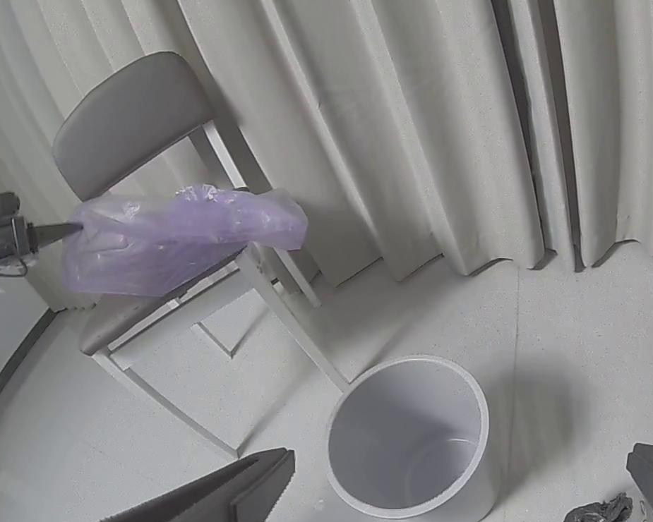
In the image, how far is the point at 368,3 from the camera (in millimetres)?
591

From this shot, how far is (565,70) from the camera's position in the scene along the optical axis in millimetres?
497

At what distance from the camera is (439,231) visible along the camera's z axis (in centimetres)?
91.8

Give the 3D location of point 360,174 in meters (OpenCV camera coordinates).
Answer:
(0.075, -0.205, 0.864)

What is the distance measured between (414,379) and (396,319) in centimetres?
41.7

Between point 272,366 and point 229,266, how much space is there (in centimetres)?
47.1

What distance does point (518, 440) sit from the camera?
535 mm

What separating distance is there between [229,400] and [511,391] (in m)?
0.758

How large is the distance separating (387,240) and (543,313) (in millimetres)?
442

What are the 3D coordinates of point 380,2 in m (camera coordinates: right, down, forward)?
(0.066, -0.467, 0.583)

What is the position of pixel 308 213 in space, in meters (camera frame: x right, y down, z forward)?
(-0.052, -0.130, 1.029)

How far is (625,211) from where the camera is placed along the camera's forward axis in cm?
64.5

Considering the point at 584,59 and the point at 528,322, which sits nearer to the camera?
the point at 584,59

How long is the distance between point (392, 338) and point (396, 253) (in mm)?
235

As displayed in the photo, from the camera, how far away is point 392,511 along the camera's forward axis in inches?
13.97

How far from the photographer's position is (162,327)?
0.644m

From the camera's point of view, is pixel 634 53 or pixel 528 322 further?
pixel 528 322

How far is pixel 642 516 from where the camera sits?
0.995 ft

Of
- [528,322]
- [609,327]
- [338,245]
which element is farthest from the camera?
[338,245]

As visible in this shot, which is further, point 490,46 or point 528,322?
point 528,322

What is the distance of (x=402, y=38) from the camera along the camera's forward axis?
0.620 metres

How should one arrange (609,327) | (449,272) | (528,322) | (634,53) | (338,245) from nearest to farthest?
(634,53) < (609,327) < (528,322) < (449,272) < (338,245)

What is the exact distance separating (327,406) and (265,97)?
74.1 centimetres
